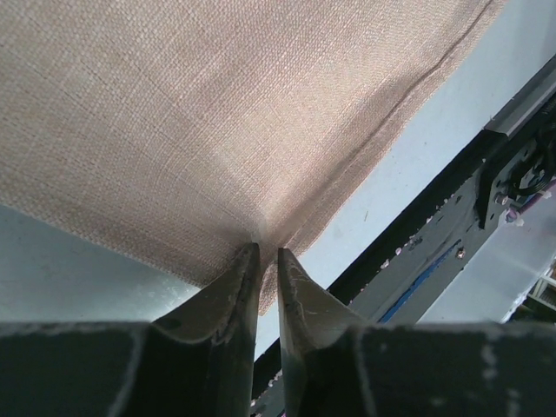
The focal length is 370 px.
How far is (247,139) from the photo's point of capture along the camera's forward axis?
0.123 m

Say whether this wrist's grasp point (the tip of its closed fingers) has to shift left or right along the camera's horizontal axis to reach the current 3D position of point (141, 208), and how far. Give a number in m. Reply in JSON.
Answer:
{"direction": "left", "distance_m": 0.035}

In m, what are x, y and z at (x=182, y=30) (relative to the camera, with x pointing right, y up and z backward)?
(-0.025, 0.046, -0.096)

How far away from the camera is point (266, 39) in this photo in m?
0.112

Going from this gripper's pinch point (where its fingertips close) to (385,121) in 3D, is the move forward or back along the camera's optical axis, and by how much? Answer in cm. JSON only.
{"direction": "forward", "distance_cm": 2.1}

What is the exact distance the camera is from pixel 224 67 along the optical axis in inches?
4.22

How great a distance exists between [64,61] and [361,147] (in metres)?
0.122

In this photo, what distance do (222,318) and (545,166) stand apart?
346 mm

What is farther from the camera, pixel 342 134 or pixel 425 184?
pixel 425 184

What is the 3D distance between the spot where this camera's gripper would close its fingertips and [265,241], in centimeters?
0.6

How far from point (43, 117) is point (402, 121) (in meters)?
0.148

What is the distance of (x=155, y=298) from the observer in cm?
13.1

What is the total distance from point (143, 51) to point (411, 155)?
0.158m

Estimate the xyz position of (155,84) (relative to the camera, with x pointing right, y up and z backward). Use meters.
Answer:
(-0.032, 0.032, -0.096)

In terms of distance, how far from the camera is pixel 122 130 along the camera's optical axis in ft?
0.315

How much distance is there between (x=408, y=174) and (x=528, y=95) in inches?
5.96

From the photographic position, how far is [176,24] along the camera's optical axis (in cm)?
9.4

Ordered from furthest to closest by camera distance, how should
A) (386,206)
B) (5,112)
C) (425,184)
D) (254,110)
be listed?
(425,184) > (386,206) > (254,110) > (5,112)

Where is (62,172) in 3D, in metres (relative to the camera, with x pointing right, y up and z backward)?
(-0.054, 0.009, -0.091)

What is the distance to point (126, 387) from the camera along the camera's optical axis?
30 mm

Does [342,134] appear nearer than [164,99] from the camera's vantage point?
No

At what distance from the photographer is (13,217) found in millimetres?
89

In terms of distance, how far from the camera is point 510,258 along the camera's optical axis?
0.494 metres

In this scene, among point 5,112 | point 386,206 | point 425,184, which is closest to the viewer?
point 5,112

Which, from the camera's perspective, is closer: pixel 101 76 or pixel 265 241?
pixel 101 76

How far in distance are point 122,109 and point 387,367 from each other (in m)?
0.088

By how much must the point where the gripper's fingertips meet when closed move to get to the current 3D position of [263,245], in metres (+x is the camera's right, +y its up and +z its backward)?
(0.000, 0.003, -0.004)
